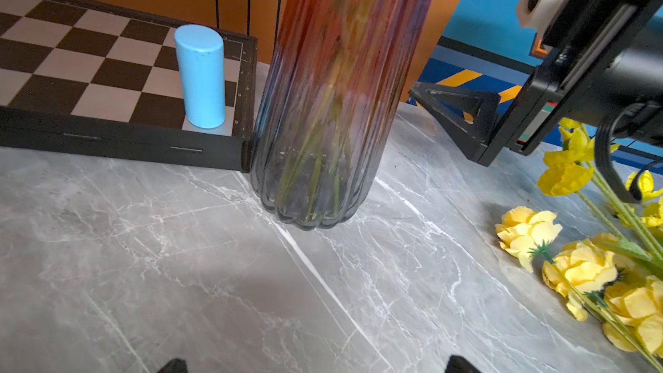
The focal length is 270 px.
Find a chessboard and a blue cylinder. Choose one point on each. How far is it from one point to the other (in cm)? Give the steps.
Chessboard: at (67, 67), depth ≈ 20.9 cm
Blue cylinder: at (200, 75), depth ≈ 17.7 cm
Difference across the image ≈ 12.0 cm
Depth difference = 20.9 - 17.7 = 3.2 cm
Total distance = √(difference across the image² + depth difference²) = √(12.0² + 3.2²) = 12.4 cm
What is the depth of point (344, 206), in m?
0.205
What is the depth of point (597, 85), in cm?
15.5
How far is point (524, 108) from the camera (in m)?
0.176
